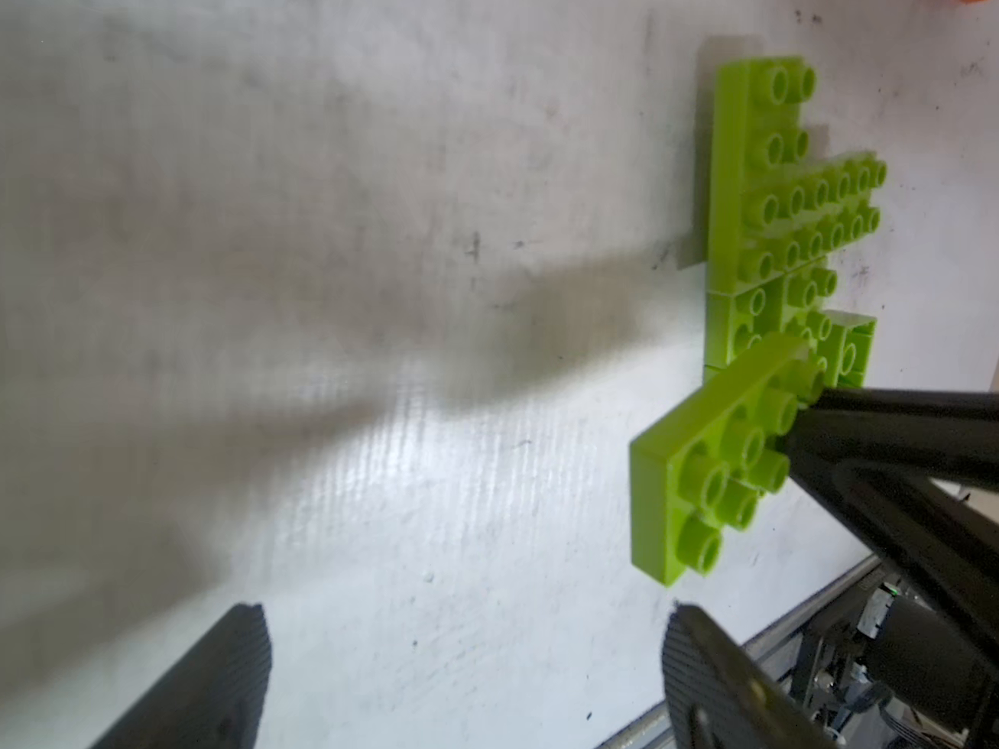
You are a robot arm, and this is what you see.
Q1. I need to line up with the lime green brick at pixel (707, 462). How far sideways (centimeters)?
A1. Right by 4.8 cm

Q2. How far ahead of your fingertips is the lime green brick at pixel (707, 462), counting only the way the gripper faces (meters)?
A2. About 0.018 m

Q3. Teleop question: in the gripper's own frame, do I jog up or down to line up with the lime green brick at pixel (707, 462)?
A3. Up

